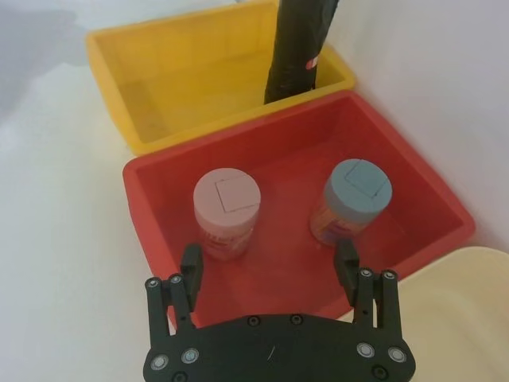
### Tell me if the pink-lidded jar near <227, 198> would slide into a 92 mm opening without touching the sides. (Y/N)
Y.

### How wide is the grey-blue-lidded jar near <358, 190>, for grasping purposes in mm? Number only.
47

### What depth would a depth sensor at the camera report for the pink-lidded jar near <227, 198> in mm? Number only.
226

